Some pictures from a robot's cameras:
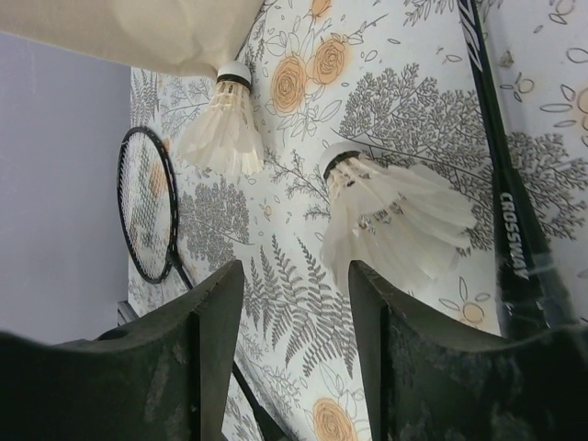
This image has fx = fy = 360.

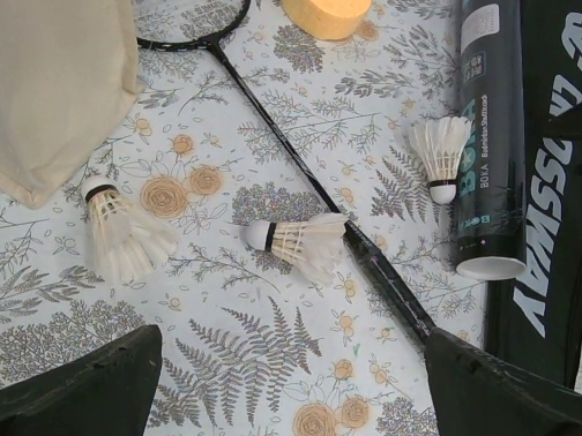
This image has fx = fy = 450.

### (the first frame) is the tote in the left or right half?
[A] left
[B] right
[A]

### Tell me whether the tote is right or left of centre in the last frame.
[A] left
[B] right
[A]

